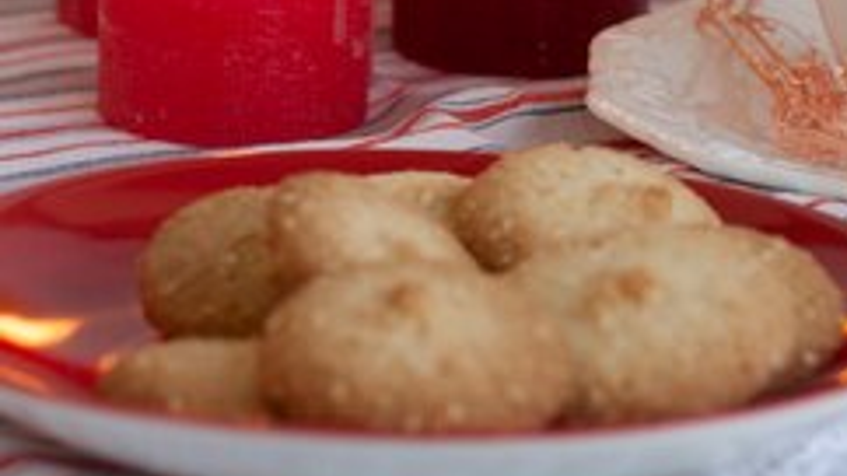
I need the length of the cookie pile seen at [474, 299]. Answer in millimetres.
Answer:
Looks like 111 mm.
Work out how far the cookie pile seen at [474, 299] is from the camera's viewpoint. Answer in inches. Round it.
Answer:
Approximately 31 in.
